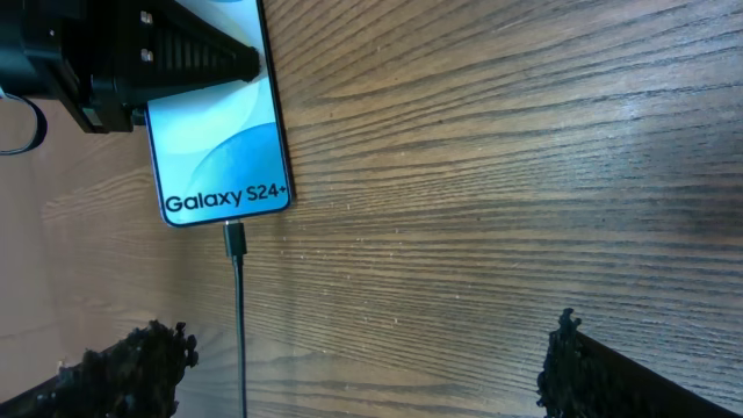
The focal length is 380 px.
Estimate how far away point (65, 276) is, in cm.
65.0
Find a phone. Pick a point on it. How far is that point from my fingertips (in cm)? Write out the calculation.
Where the fingertips would meet: at (367, 345), depth: about 9.5 cm
Phone: at (215, 125), depth: about 22.1 cm
Forward = object depth - fingertip depth = 22.1 - 9.5 = 12.6 cm
Right of the fingertips: about -9.0 cm
Down from the fingertips: about -8.3 cm
Distance = sqrt(forward^2 + right^2 + down^2) = sqrt(12.6^2 + (-9.0)^2 + (-8.3)^2) = 17.6 cm
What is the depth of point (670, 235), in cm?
13.2
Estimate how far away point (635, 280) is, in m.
0.140
